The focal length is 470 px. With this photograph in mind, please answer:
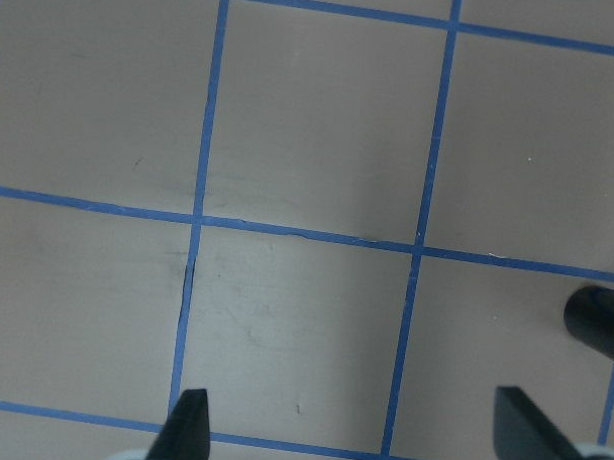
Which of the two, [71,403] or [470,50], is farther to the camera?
[71,403]

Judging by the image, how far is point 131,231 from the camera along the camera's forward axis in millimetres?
507

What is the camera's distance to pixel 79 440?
1.726 ft

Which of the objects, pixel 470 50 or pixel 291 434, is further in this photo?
pixel 291 434

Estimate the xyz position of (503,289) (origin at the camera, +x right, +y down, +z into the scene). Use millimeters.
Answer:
(215, 65, 509)

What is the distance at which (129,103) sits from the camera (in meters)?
0.496

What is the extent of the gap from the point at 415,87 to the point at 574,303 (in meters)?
0.288

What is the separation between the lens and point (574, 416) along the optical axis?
51.9 cm

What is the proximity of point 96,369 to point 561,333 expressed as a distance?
517 mm

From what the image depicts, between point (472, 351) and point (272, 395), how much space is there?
8.93 inches

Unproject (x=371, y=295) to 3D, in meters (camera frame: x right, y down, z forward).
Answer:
(0.070, 0.071, 0.510)

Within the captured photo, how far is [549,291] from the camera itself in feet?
1.670

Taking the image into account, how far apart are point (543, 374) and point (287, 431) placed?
0.960ft

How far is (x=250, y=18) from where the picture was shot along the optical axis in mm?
489

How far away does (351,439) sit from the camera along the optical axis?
0.523 m

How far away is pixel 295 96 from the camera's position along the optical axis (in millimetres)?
494

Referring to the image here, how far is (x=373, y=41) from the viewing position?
489mm

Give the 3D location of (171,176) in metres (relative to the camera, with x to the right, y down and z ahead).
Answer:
(-0.145, -0.058, 0.502)

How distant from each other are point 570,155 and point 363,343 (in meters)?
0.302

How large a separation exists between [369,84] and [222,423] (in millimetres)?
404
